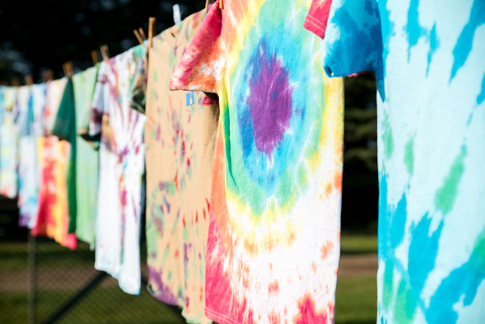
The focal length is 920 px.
[INFO] the green tie-dye garment near (80, 153) length estimate (cm): 59
[INFO] the pink and orange tie-dye shirt near (52, 173) measured length (cm): 61
[INFO] the green tie-dye garment near (80, 153) z distance from camera (cm): 326
[INFO] camera-nearest of the pink and orange tie-dye shirt near (52, 173) and the rainbow spiral tie-dye shirt near (119, 169): rainbow spiral tie-dye shirt
